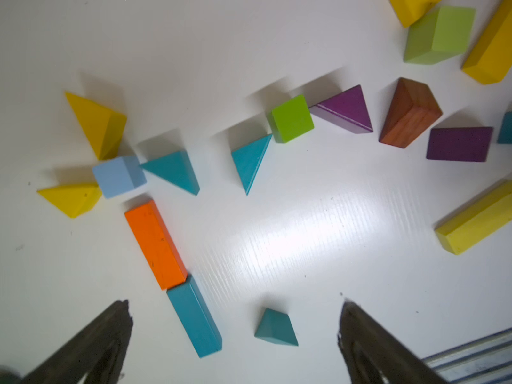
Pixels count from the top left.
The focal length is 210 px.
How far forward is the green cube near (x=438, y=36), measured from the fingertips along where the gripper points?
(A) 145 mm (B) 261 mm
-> A
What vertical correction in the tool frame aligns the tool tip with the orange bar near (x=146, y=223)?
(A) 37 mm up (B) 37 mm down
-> B
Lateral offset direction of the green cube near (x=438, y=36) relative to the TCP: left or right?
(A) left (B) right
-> B
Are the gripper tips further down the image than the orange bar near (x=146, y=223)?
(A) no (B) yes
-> B
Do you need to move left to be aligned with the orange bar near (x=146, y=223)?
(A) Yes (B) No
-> A
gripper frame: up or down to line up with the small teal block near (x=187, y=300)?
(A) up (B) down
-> B
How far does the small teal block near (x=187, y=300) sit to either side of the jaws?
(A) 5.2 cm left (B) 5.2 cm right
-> A
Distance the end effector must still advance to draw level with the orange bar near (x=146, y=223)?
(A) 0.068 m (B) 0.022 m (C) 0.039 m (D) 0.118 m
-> D
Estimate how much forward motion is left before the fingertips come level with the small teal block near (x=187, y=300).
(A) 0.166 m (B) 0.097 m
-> B
